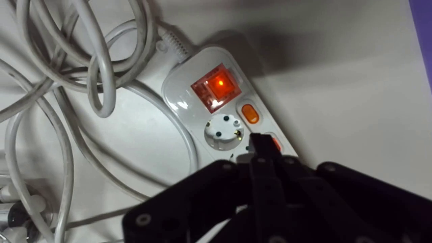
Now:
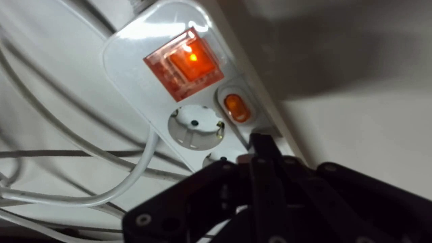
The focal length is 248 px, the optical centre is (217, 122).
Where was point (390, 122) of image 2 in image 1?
[344, 158]
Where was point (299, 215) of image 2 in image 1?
on the gripper
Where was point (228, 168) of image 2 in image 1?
on the gripper
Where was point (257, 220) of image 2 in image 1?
on the gripper
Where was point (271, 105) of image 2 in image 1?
hidden
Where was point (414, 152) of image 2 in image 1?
hidden
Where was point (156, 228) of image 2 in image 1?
on the gripper
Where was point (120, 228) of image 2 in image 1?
on the gripper
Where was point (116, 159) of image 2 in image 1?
hidden
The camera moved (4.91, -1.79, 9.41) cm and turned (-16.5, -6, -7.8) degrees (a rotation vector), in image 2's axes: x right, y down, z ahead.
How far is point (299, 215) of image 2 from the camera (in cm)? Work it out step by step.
Match in image 1: it moves with the camera, so can't triangulate
Depth ≈ 9.2 cm
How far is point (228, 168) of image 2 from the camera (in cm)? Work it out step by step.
Match in image 1: it moves with the camera, so can't triangulate
Depth ≈ 11.8 cm
